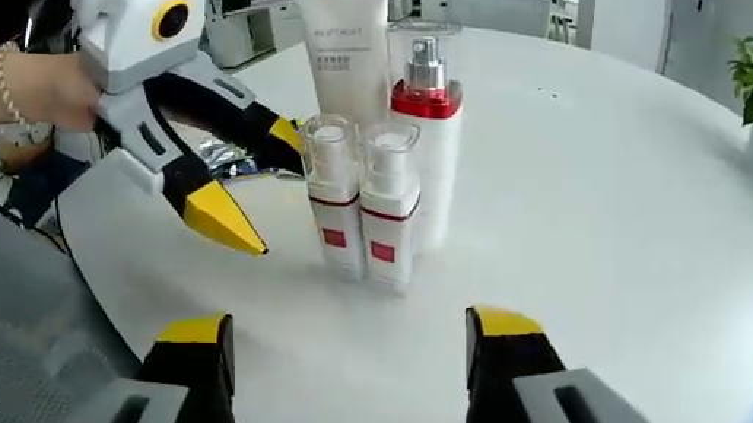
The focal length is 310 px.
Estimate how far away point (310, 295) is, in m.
0.212
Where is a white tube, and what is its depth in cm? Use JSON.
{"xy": [343, 19], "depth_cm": 16.5}
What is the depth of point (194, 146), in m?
0.420
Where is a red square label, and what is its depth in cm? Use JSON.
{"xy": [383, 251], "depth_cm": 17.4}
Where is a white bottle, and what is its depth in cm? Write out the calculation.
Position in the image: (391, 180)
Opposite edges: (362, 207), (416, 207)
Size in the image = 416 - 362 = 54 px
Real size ≈ 2.8 cm
Distance from the camera = focal length · real size / size in the image = 310 · 2.8 / 54 = 16.1 cm
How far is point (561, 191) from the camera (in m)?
0.260
